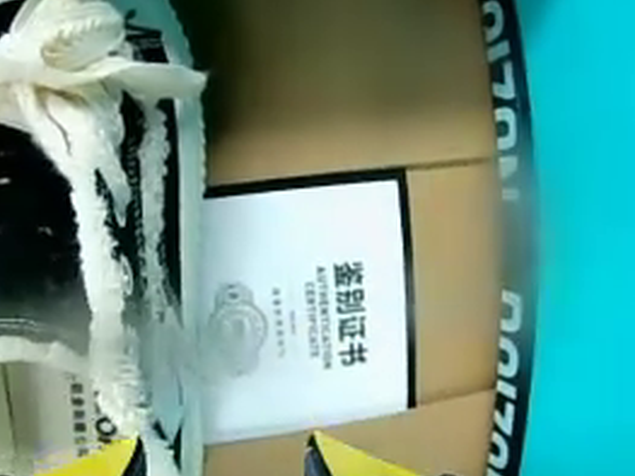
(1) Quick one: depth of the cream shoe seen at (37, 288)?
Solution: The depth of the cream shoe seen at (37, 288) is 0.116 metres.
(2) closer to camera: the white printed card seen at (300, 303) or the shoebox seen at (616, 172)?
Solution: Of the white printed card seen at (300, 303) and the shoebox seen at (616, 172), the lower depth value goes to the shoebox.
(3) In three-dimensional space, how far apart are the shoebox seen at (616, 172) and pixel (172, 136)?
Solution: The estimated distance from pixel (172, 136) to the shoebox seen at (616, 172) is 0.157 metres.
(4) From where the camera stands, is pixel (476, 411) or pixel (172, 136) closer?
Solution: When pixel (476, 411) and pixel (172, 136) are compared by distance to the camera, the closer is pixel (172, 136).
